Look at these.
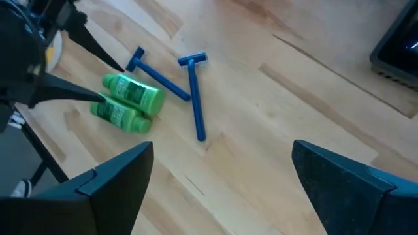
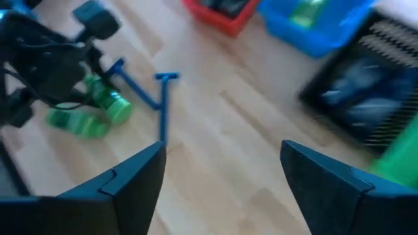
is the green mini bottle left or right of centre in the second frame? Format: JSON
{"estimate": "left"}
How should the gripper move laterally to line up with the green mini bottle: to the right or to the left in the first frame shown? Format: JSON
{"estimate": "left"}
